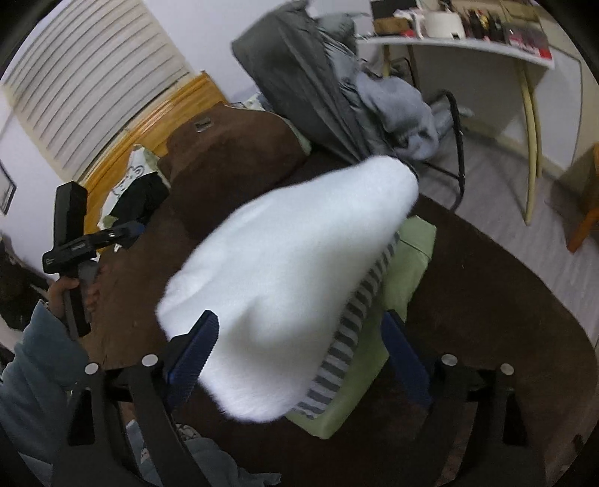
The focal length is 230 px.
Work out how far the surface at (224, 57) is from the camera's viewpoint. Use metres.
1.087 m
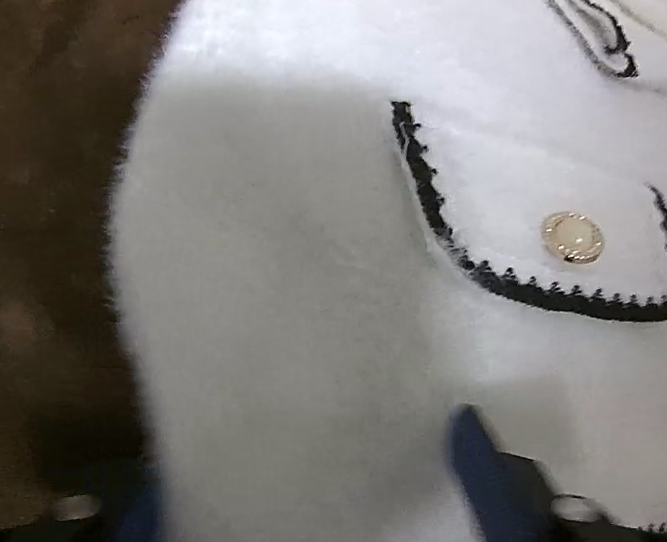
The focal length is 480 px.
Work out how far the surface at (661, 493) is from the camera's viewpoint. Use metres.
0.115 m
